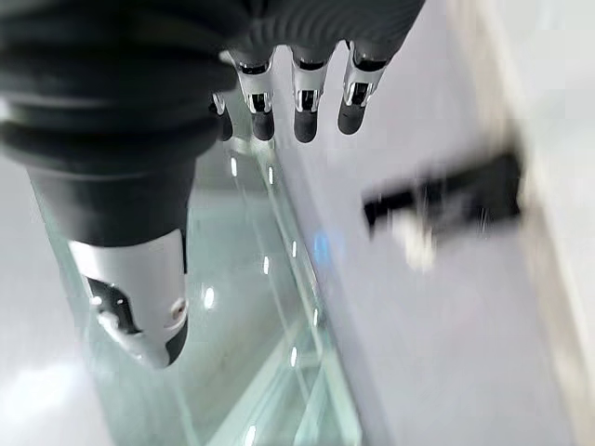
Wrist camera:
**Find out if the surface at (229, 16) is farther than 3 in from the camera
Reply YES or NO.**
NO

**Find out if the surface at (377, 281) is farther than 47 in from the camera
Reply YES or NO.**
NO

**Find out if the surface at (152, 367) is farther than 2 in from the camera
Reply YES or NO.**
YES

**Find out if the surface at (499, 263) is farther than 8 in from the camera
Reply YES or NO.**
YES

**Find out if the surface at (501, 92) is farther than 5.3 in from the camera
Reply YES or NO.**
YES

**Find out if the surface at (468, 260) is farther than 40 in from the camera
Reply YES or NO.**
NO

